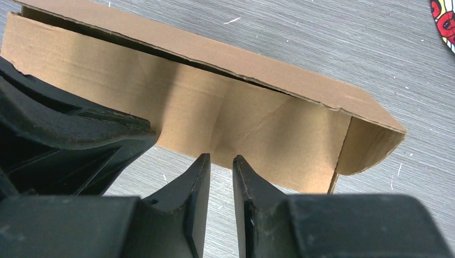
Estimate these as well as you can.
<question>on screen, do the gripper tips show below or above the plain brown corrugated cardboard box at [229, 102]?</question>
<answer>In the picture, the gripper tips are below the plain brown corrugated cardboard box at [229, 102].</answer>
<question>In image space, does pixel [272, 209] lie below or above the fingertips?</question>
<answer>Pixel [272, 209] appears below the fingertips in the camera image.</answer>
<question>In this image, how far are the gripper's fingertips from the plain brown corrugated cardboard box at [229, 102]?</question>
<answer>3.9 centimeters in a straight line.</answer>
